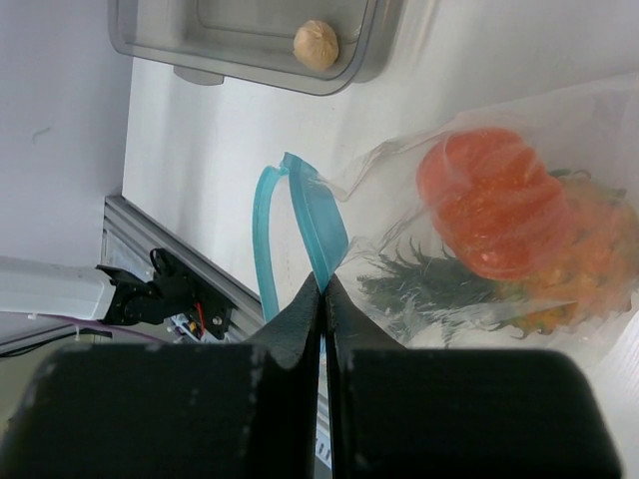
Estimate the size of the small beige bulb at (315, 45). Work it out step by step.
Real span ≈ 4.6 cm
Edges: (294, 45), (337, 45)
Apparent span = 337 − 294 = 43 px
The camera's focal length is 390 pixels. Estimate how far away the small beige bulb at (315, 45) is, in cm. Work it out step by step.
Depth = focal length × real span ÷ apparent span = 390 × 4.6 ÷ 43 = 41.7 cm
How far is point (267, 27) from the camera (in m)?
0.478
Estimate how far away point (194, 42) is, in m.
0.563
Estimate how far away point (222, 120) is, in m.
0.546
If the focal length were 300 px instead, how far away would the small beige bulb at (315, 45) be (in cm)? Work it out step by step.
Depth = focal length × real span ÷ apparent span = 300 × 4.6 ÷ 43 = 32.1 cm
